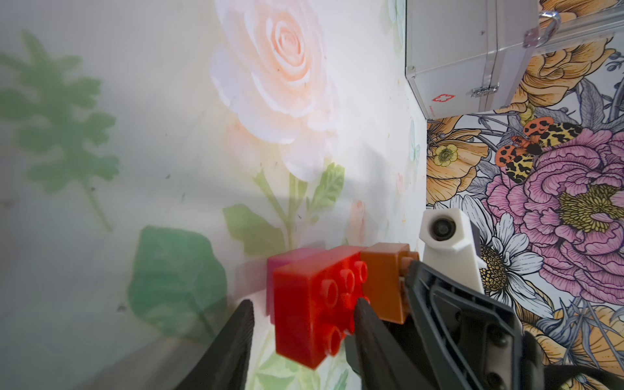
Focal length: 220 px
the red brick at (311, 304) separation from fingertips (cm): 2
